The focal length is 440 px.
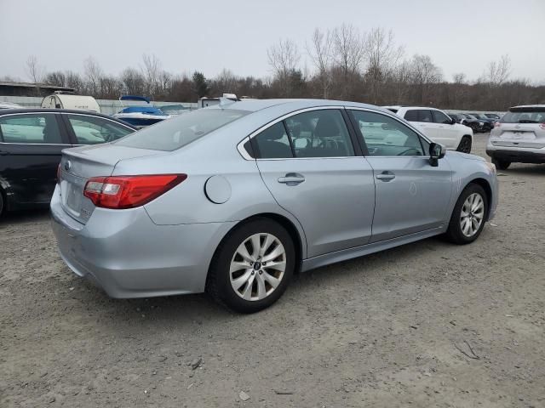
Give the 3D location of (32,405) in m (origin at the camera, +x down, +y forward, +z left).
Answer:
(1.04, 2.24, 1.23)

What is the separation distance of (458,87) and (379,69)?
38.3 m

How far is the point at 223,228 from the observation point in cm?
286

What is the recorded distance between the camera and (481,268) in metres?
4.16

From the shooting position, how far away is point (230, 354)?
272 centimetres

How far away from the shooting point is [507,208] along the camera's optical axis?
674cm

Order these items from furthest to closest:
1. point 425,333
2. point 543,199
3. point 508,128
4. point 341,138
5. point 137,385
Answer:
point 508,128
point 543,199
point 341,138
point 425,333
point 137,385

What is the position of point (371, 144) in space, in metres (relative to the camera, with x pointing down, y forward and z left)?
(-0.54, 3.90, -0.89)

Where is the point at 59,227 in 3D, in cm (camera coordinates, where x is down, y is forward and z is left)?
(17, 317, 155)

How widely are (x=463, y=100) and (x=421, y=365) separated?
75.9 m

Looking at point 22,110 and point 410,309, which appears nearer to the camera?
point 410,309

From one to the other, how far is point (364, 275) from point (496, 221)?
2.96m

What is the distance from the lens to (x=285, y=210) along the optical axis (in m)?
3.15

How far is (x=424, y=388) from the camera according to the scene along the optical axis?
7.87 feet

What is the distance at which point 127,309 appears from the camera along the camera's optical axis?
3.28 metres

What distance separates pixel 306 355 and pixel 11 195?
14.9 feet

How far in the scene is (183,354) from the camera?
8.89 ft

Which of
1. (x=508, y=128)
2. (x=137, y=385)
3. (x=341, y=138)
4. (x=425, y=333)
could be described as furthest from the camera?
(x=508, y=128)

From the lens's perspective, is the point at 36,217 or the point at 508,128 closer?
the point at 36,217

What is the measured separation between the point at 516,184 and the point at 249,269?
8013mm

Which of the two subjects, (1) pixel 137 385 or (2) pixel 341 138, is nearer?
(1) pixel 137 385

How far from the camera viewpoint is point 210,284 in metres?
2.99

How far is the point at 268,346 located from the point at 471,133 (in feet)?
49.2
